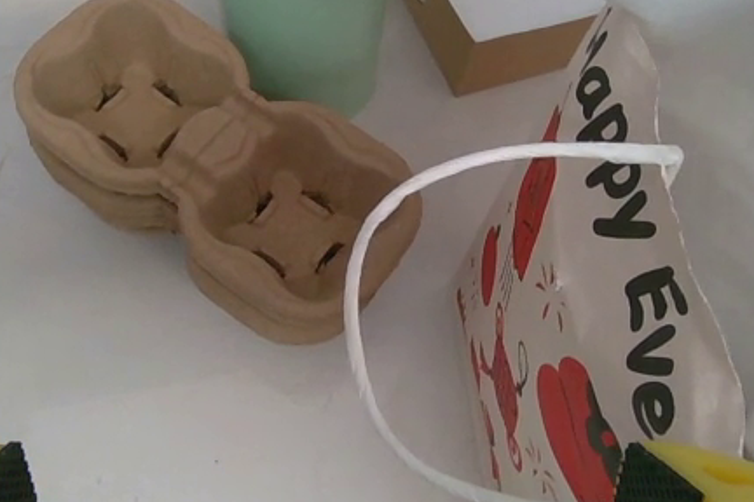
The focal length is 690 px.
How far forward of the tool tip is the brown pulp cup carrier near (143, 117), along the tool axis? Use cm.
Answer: 30.5 cm more.
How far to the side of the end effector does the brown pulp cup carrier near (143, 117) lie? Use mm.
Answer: That's 98 mm to the left.
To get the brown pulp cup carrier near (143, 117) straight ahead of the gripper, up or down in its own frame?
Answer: You'd move down.
